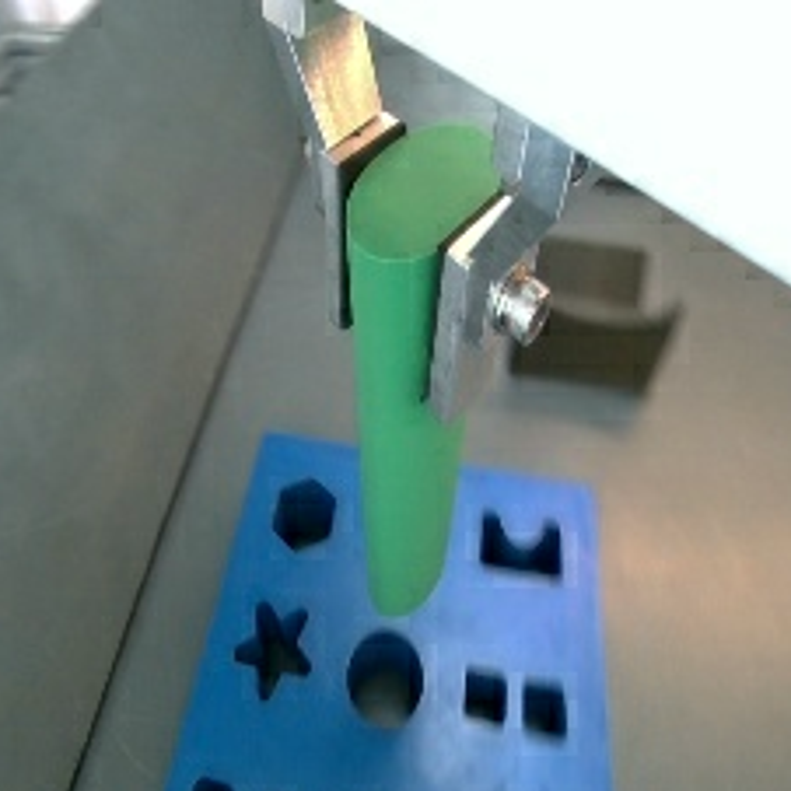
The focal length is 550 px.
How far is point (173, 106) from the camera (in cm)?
49.3
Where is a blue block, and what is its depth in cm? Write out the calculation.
Pixel: (502, 764)
Endpoints: (201, 665), (603, 665)
Apparent span = 603 - 201 = 402 px
Physical span ~ 23.0 cm
Distance from the camera = focal length * physical span / apparent span = 550 * 23.0 / 402 = 31.5 cm
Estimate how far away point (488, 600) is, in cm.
32.9
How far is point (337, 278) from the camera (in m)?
0.141
